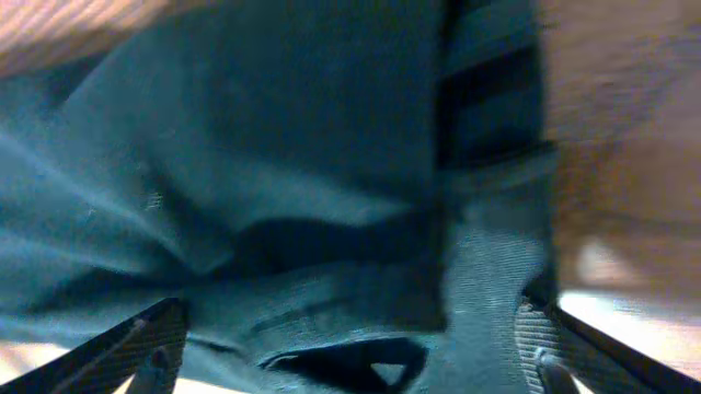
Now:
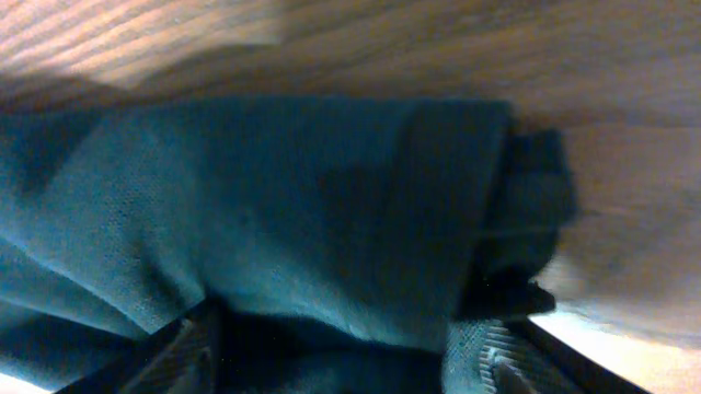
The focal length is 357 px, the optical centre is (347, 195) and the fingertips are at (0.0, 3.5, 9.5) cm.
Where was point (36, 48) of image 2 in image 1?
[64, 10]
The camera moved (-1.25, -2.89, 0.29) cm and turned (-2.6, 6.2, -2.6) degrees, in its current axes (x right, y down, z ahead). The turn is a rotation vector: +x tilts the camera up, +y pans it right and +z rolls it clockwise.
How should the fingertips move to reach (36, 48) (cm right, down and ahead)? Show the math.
In image 1: (64, 10)
Lens distortion: small
Without the rotation = (64, 10) rotated by (2.6, -6.2, 2.6) degrees = (-4, -47)
Shift in y = -47 - 48 = -95 px
Pixels from centre = -47 - 195 = -242 px
Depth = (focal length × move down - pixels from centre × move ahead) / shift = (357 × (-2.89) - (-242) × 0.29) / (-95) = (-1031.73 - (-70.18)) / (-95) = -961.55 / (-95) = 10.1 cm
Right of the camera = (x - centre x) × depth / focal length = (36 - 347) × 10.1 / 357 = -8.8 cm
Down from the camera = (y - centre y) × depth / focal length = (48 - 195) × 10.1 / 357 = -4.2 cm
From the fingertips = (right, down, depth) - fingertips = (-8.8, -4.2, 10.1) - (0.0, 3.5, 9.5) = (-8.8, -7.7, 0.6) cm
Is that point where the fingertips would close? no
